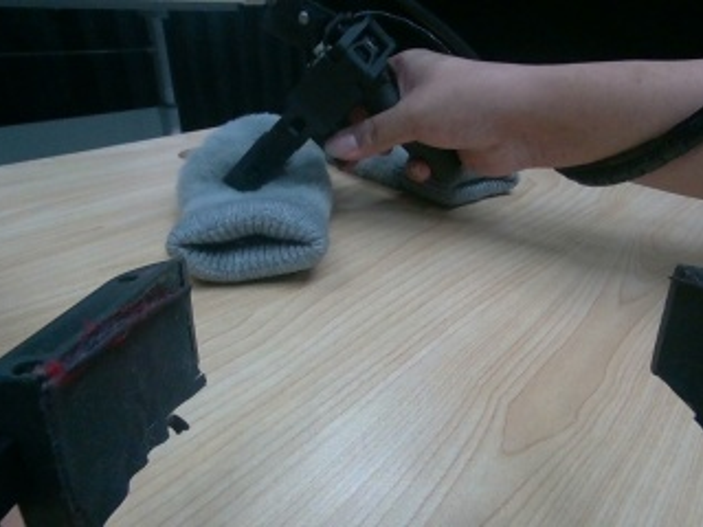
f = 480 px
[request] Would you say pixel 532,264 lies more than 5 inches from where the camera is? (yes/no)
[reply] yes
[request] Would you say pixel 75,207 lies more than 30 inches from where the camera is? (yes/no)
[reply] no
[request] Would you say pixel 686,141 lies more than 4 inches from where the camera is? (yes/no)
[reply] yes
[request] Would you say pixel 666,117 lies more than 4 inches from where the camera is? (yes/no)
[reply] yes
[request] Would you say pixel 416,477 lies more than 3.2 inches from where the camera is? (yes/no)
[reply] yes
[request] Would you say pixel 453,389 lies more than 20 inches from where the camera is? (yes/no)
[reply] no
